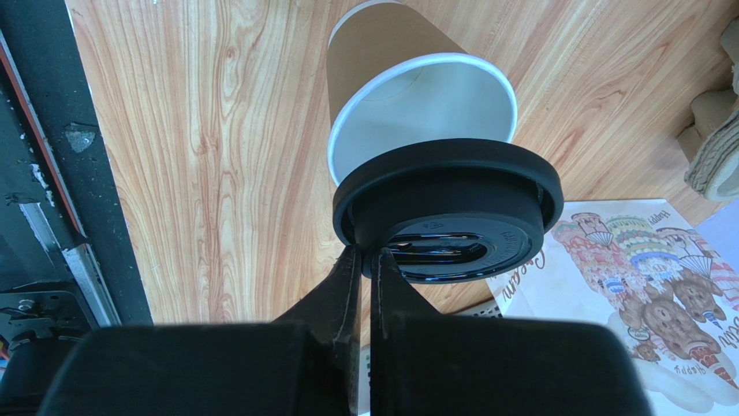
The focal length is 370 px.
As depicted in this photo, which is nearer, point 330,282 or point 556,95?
point 330,282

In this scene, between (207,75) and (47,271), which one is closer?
(207,75)

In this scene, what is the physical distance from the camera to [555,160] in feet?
1.134

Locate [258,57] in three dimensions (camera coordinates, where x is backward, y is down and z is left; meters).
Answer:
(-0.214, -0.086, 0.061)

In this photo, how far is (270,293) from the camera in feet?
1.360

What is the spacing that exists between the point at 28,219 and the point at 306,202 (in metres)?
0.197

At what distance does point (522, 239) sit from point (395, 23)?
0.385 feet

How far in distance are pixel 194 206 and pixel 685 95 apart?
421 millimetres

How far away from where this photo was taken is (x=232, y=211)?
0.998 feet

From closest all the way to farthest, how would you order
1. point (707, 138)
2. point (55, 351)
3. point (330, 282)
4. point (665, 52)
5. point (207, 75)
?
point (330, 282), point (207, 75), point (665, 52), point (707, 138), point (55, 351)

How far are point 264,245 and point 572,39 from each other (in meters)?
0.296

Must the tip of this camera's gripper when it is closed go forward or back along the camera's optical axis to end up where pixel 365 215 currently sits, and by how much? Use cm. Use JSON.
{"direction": "back", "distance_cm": 2.2}

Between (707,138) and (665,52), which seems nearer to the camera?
(665,52)

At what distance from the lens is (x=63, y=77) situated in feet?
0.708

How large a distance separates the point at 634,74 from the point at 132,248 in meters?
0.446

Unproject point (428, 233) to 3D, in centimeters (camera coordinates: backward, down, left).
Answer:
(-12.9, 0.9, -2.2)

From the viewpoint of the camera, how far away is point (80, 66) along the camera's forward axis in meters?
0.213

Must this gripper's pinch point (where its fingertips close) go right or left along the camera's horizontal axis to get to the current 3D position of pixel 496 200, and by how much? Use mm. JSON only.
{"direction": "right", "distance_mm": 42}

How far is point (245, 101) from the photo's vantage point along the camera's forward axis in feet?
0.765

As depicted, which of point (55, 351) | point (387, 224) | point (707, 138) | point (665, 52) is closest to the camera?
point (387, 224)

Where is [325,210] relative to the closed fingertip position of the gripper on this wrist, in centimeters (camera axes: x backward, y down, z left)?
(-17.9, -1.4, 3.4)

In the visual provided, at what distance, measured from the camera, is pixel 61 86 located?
0.722ft

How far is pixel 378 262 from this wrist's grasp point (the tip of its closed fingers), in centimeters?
3.3

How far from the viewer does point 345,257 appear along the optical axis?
0.121m

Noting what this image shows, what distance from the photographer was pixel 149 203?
27.8 cm

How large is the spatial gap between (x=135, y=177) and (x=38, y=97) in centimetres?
6.9

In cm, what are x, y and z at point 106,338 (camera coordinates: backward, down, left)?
(-3.3, 1.2, 2.3)
